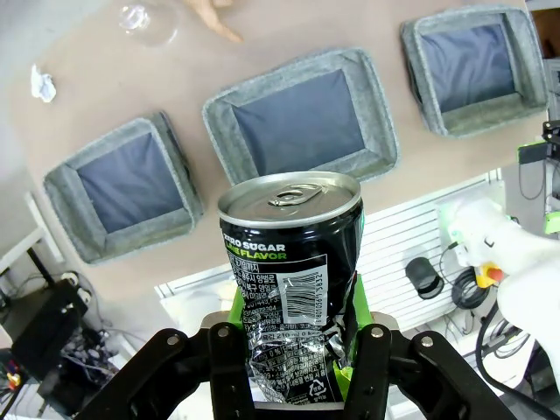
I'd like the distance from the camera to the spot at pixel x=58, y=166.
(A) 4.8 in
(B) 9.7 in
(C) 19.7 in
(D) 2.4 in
(C)

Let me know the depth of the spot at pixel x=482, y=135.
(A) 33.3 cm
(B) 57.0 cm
(B)

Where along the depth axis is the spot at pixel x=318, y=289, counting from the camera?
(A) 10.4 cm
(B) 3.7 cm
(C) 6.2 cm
(A)

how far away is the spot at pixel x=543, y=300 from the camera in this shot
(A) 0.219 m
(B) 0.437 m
(B)

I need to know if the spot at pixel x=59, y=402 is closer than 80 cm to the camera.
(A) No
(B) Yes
(A)

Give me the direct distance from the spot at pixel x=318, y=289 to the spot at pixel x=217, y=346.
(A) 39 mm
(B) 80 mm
(A)

